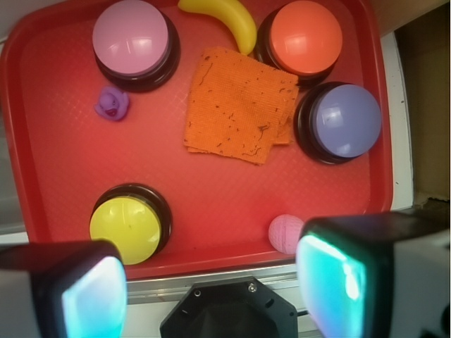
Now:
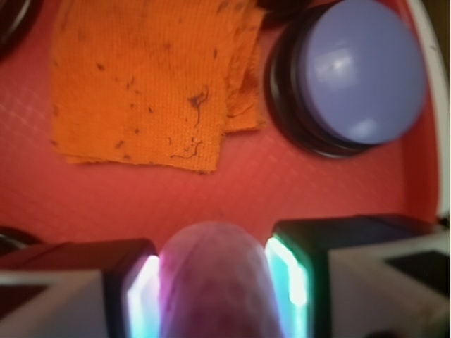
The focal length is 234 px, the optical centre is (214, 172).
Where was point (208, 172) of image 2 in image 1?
[260, 164]
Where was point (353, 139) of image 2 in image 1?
[337, 154]
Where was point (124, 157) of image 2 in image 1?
[220, 151]
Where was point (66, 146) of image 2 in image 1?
[192, 143]
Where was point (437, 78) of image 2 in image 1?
[400, 122]
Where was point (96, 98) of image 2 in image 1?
[212, 121]
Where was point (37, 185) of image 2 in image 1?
[164, 162]
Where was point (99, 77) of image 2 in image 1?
[216, 111]
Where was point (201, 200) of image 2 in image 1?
[253, 179]
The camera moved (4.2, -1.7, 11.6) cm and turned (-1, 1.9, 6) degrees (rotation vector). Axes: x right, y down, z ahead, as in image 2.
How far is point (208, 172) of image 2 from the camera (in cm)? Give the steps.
Match in image 1: (260, 164)
Lens distortion: small
Corrected for the turn = (260, 164) rotated by (1, -1.9, -6) degrees = (251, 156)
Disparity in x = 251 − 208 = 43 px
Pixels from centre = 251 − 214 = 37 px
Depth = (focal length × move right − pixels from centre × move ahead) / disparity = (234 × 4.2 − 37 × 11.6) / 43 = (982.8 − 429.2) / 43 = 553.6 / 43 = 12.9 cm
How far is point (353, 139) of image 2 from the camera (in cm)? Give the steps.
Match in image 1: (337, 154)
Lens distortion: small
Corrected for the turn = (337, 154) rotated by (1, -1.9, -6) degrees = (325, 138)
Disparity in x = 325 − 353 = -28 px
Pixels from centre = 325 − 214 = 111 px
Depth = (focal length × move right − pixels from centre × move ahead) / disparity = (234 × 4.2 − 111 × 11.6) / (-28) = (982.8 − 1287.6) / (-28) = -304.8 / (-28) = 10.9 cm
